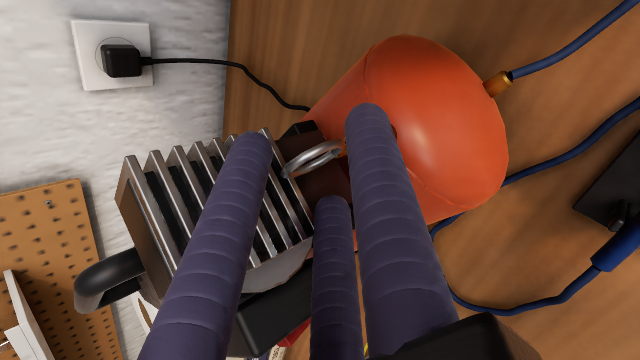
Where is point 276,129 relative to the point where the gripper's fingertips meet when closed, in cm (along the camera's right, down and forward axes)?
(-6.4, -6.5, 34.2)

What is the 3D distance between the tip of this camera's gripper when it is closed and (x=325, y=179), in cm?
4.0

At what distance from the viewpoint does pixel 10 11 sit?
325 mm

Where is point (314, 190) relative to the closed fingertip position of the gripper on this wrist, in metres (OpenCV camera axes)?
(-0.002, 0.016, 0.031)

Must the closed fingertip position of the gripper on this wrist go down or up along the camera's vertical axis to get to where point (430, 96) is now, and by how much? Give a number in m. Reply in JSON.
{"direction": "up", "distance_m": 0.035}

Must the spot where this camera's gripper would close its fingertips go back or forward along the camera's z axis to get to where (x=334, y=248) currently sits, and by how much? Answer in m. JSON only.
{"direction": "back", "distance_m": 0.018}

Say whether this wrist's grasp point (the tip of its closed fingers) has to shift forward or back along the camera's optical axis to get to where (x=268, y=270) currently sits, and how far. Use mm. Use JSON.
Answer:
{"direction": "forward", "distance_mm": 41}

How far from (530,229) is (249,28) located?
1.397 feet

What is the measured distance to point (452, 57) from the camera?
0.678ft

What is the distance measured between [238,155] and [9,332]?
1.572 ft

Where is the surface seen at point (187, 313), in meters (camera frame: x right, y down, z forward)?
(-0.027, 0.027, 0.066)

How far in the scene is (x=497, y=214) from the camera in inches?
11.53

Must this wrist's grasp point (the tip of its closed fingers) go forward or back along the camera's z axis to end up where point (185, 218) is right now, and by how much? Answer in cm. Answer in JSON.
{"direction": "back", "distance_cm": 1.8}

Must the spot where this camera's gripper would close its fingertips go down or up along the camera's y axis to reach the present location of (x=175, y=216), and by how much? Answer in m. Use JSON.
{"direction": "down", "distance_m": 0.025}

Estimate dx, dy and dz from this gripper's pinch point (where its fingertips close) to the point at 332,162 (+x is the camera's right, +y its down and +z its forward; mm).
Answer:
(8, 0, 47)

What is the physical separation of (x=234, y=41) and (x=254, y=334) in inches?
17.59

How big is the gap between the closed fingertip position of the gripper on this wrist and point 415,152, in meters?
0.061

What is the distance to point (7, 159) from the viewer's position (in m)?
0.391

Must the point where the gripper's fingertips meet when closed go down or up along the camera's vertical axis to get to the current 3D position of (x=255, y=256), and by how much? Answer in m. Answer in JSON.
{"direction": "down", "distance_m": 0.042}

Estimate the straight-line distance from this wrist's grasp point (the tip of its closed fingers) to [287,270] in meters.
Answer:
0.082
